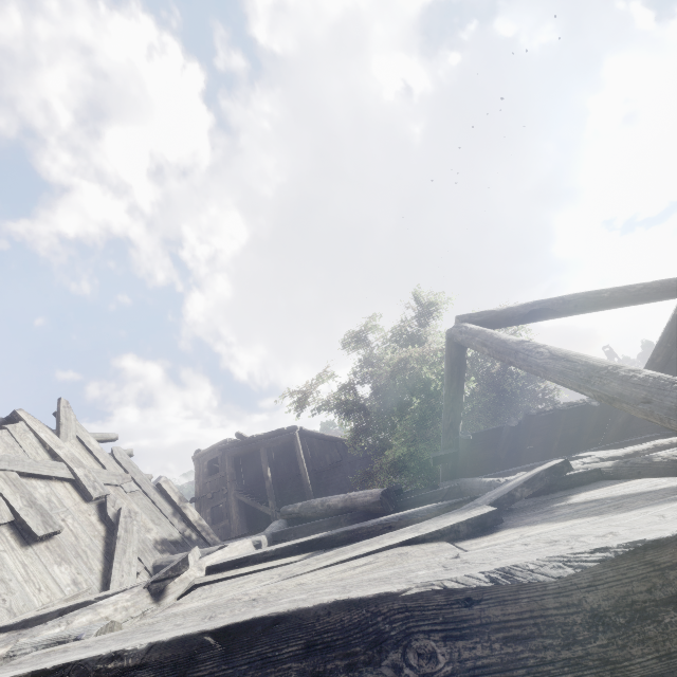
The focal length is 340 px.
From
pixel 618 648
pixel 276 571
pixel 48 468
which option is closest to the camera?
pixel 618 648

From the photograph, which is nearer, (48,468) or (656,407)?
(656,407)

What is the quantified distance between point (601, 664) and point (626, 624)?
17 cm

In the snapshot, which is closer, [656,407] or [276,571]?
[276,571]

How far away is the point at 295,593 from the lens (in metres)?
1.54

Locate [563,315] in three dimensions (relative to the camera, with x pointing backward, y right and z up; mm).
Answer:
(-6977, 4633, 469)

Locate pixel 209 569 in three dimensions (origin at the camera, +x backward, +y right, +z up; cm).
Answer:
(-341, -130, -233)

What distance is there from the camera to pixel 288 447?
24062mm

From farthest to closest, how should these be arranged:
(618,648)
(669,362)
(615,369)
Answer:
(669,362) > (615,369) > (618,648)

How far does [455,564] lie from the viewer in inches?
60.9

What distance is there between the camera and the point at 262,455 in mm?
21766

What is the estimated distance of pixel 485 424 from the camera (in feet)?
38.8

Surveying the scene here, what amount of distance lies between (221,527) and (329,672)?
881 inches

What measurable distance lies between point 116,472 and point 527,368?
7735 mm

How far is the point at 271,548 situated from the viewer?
3592mm

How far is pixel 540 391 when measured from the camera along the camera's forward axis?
13.2m

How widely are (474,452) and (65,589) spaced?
839cm

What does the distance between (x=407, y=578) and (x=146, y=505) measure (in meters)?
7.01

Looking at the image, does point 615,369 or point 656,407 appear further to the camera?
point 615,369

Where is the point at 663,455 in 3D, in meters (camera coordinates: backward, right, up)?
(-3.23, 3.11, -1.12)

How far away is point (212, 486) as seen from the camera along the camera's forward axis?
21328 millimetres

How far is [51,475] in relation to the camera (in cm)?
568

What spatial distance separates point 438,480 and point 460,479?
15.0 ft
